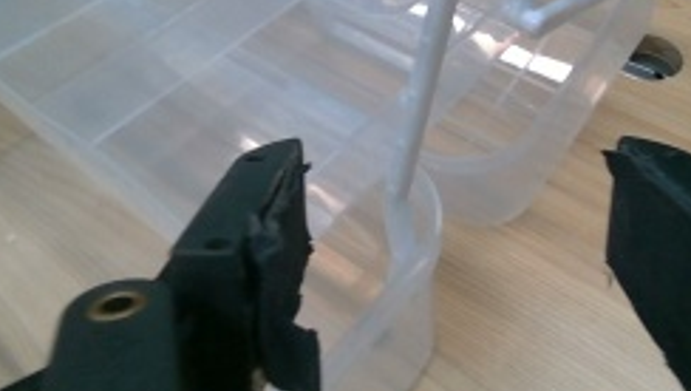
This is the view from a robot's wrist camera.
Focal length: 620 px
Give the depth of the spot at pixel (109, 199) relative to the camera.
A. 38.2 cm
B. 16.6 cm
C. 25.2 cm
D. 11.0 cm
A
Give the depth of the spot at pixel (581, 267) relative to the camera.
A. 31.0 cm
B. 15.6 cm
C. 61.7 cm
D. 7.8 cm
A
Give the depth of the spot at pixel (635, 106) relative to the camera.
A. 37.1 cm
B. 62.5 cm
A
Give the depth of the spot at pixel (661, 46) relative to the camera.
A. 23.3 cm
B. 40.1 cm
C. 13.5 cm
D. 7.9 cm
B
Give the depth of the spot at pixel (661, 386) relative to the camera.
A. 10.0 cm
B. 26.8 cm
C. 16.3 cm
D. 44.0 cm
B
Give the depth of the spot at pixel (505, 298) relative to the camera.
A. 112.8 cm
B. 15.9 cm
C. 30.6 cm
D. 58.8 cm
C
